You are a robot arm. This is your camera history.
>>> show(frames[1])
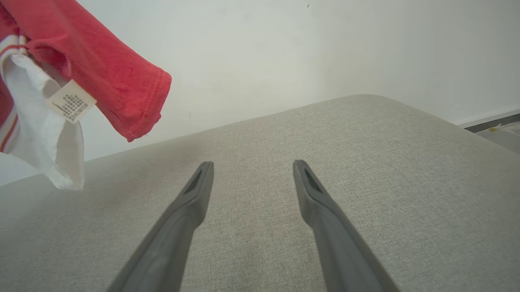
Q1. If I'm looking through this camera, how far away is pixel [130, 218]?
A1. ~23.5 centimeters

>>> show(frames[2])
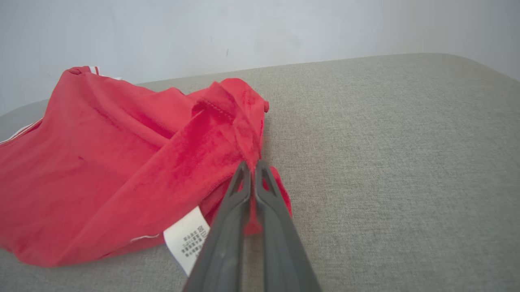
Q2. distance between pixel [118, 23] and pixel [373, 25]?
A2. ~63.0 centimeters

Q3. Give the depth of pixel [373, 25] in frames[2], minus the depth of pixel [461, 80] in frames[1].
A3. -15.4 centimeters

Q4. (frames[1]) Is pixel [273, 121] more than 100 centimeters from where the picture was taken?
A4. no

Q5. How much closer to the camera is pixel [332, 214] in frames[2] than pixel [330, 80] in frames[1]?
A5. 45.1 centimeters

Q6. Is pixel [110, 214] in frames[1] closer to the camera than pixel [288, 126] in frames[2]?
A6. no

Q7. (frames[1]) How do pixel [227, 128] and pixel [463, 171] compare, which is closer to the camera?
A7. pixel [463, 171]

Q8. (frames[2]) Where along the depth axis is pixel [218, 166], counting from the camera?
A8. ~12.9 centimeters

